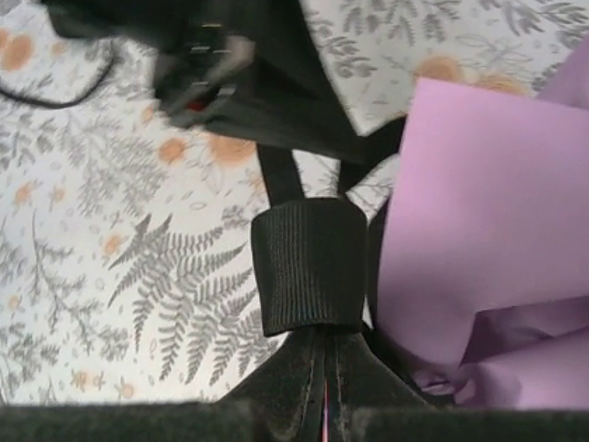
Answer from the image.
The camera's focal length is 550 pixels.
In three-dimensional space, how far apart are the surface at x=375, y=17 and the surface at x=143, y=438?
approx. 15.2in
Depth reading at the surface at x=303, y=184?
approx. 14.2in
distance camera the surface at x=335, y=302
approx. 4.4in
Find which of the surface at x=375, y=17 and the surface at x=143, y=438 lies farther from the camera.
the surface at x=375, y=17
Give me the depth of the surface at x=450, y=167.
approx. 7.2in
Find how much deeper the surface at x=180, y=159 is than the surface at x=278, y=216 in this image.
approx. 11.7in
